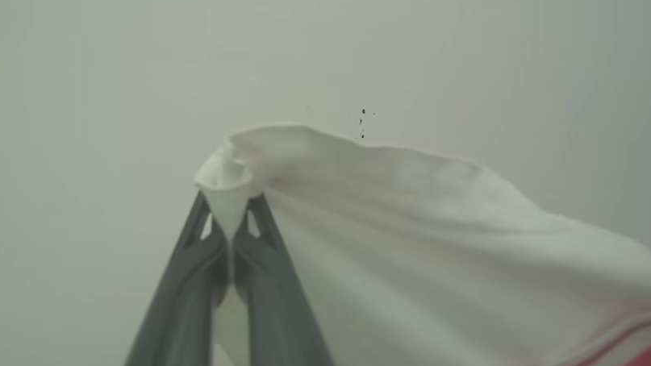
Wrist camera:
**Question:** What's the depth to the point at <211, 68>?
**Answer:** Somewhere near 39.3 centimetres.

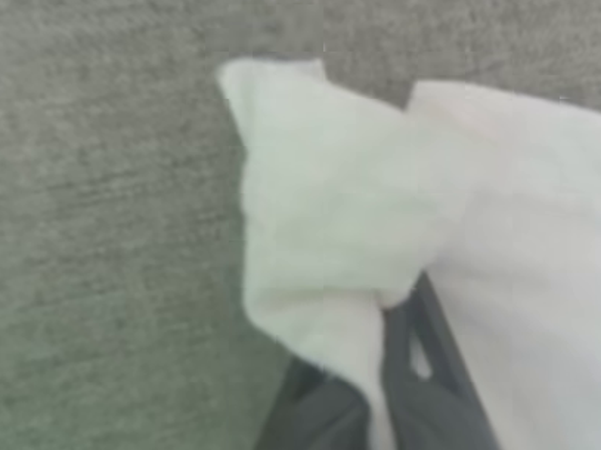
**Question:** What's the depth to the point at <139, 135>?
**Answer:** Somewhere near 10.3 centimetres.

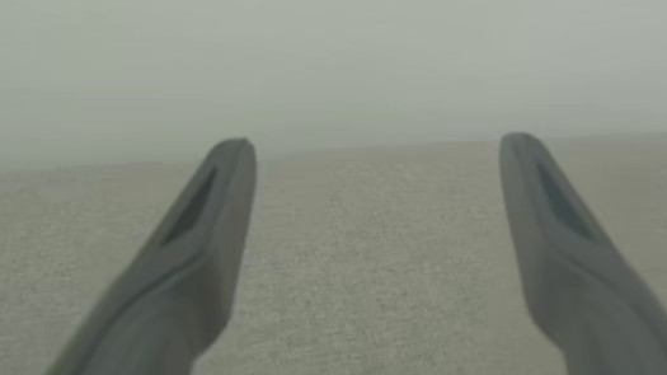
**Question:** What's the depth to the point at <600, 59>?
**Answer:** Somewhere near 63.1 centimetres.

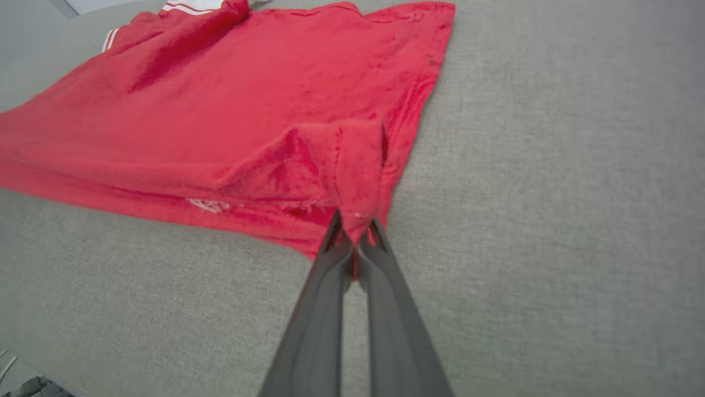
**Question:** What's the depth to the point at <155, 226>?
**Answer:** Somewhere near 20.1 centimetres.

